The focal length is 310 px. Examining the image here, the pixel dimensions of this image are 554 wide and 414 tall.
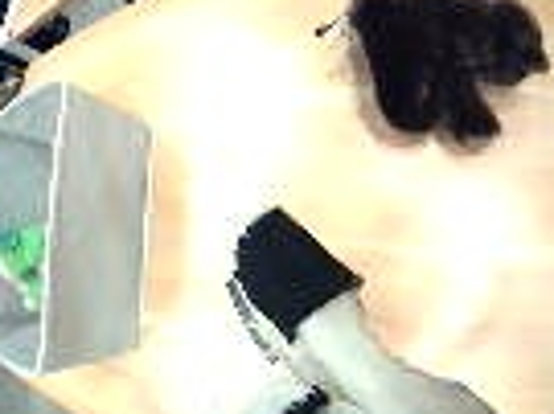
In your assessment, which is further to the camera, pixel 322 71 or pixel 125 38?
pixel 125 38

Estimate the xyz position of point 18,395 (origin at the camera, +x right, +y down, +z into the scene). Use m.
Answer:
(-1.739, 1.384, 1.429)

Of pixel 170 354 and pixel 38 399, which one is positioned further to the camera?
pixel 38 399

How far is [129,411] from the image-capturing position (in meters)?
0.359

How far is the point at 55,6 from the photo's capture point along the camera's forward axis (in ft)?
1.575

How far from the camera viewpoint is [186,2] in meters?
0.434

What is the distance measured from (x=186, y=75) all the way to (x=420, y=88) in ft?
0.986

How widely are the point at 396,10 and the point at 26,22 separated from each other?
0.773m

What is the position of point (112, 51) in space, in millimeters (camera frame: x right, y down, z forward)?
(-268, -290, 471)

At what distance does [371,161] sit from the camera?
330mm

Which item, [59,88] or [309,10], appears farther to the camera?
[309,10]

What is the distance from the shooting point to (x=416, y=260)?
0.996 ft

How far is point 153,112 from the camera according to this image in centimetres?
42.0

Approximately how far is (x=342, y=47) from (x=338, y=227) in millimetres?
206

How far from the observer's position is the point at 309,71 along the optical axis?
1.190 feet

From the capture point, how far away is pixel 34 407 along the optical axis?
4.487 feet

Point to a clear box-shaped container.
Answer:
[59, 227]

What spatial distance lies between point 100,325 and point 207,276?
0.142 metres
